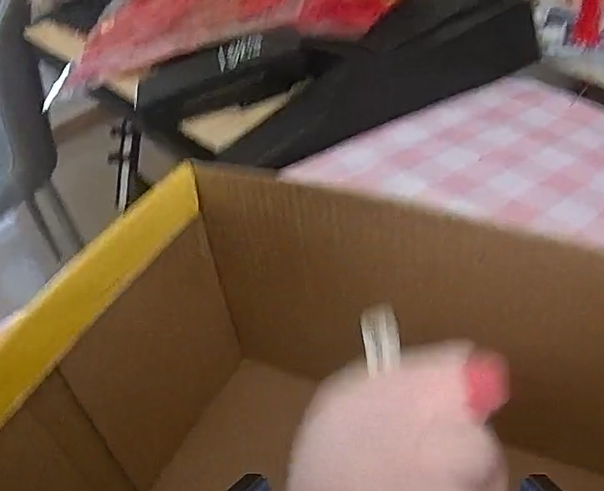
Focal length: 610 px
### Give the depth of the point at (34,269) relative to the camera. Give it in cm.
180.0 cm

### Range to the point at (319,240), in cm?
24.5 cm

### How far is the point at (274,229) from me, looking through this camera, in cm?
25.4 cm

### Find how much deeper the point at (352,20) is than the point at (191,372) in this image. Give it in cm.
30.1 cm

